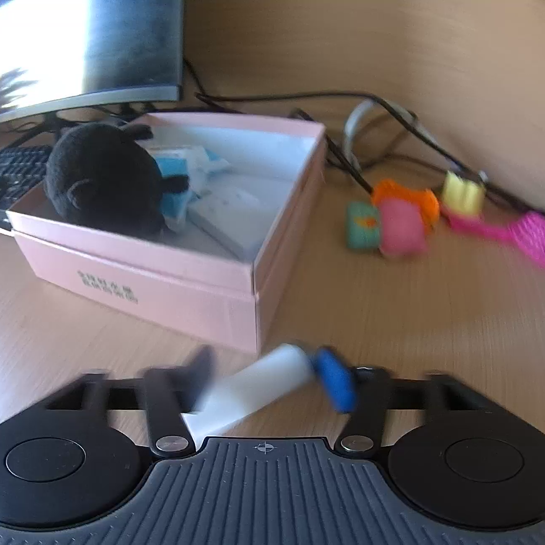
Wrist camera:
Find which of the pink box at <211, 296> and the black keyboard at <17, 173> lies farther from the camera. the black keyboard
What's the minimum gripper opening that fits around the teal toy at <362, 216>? approximately 2.6 centimetres
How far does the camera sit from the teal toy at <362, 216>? approximately 22.5 centimetres
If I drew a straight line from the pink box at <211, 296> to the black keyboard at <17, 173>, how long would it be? approximately 33.4 centimetres
